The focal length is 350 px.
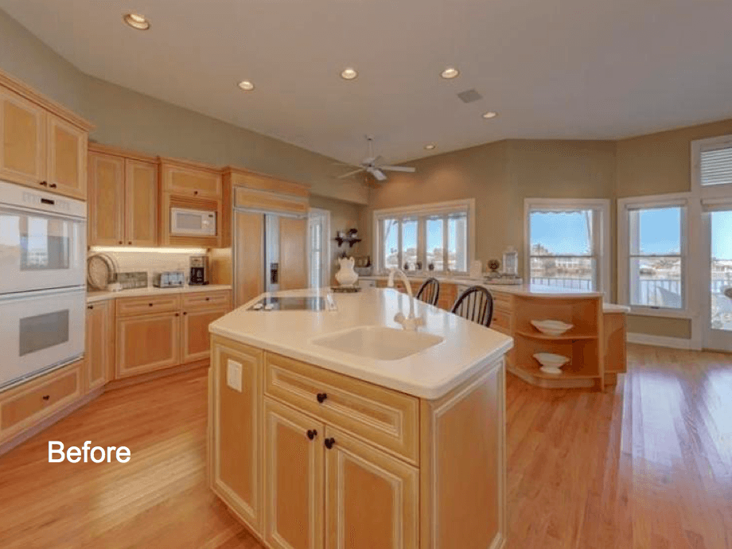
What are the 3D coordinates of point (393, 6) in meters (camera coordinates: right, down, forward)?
(0.18, -1.90, 2.51)

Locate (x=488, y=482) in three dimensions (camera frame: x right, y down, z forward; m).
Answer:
(0.42, 0.73, 1.28)

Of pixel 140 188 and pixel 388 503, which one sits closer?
pixel 388 503

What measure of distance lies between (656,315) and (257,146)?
6.05m

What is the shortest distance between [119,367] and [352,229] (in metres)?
4.61

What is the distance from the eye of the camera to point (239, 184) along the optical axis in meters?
4.00

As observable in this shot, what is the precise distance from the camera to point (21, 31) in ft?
8.22

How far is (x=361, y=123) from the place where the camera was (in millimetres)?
4648

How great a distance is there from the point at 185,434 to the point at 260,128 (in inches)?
153

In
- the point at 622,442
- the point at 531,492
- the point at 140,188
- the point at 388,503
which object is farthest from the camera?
the point at 140,188

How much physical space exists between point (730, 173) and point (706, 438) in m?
4.00

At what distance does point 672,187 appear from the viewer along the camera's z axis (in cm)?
513

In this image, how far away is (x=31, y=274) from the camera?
207cm

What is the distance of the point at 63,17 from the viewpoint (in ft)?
7.98

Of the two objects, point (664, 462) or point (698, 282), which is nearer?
point (664, 462)

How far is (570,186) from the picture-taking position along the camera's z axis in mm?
5442

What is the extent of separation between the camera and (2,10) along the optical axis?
92.0 inches

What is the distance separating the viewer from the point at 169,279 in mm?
3713

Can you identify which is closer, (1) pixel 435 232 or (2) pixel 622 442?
(2) pixel 622 442

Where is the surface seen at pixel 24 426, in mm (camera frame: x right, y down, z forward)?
(-2144, 947, 2033)

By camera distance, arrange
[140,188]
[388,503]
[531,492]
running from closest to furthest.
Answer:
[388,503], [531,492], [140,188]

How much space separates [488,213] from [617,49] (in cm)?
259

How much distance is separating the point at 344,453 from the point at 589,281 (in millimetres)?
5678
